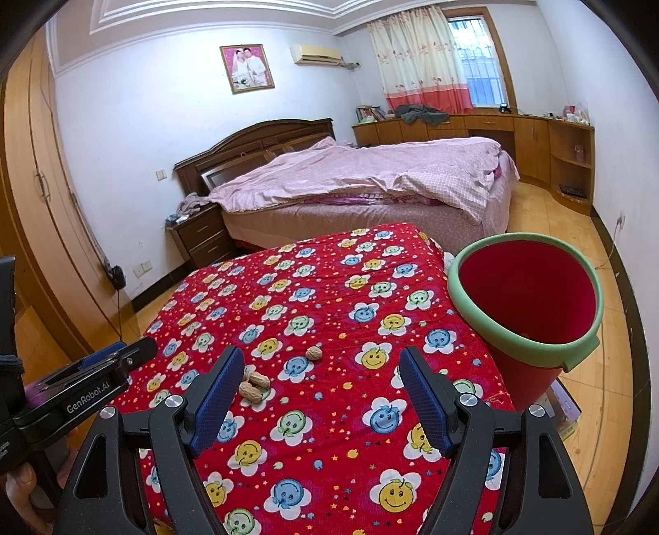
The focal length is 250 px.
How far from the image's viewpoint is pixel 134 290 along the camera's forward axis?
176.8 centimetres

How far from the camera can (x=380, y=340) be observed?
276mm

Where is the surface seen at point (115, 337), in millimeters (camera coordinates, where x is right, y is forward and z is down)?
(-873, 786, 234)

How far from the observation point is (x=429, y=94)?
2478 mm

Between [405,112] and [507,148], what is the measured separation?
1419 mm

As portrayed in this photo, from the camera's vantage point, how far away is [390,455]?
166 millimetres

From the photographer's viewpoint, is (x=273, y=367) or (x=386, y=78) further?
(x=386, y=78)

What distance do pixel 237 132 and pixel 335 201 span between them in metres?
1.729

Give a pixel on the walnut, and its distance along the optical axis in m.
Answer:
[314,353], 0.276 m

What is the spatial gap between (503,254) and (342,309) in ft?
0.955

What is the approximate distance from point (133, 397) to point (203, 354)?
0.482 feet

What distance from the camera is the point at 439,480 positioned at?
0.133 metres

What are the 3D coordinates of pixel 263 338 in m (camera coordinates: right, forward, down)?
(-0.081, 0.333, 0.076)

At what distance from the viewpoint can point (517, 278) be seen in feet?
1.166

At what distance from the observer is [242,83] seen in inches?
78.25

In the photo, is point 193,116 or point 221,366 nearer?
point 221,366

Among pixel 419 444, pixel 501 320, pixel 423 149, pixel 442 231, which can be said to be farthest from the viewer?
pixel 423 149

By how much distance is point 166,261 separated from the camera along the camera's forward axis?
1.956 metres
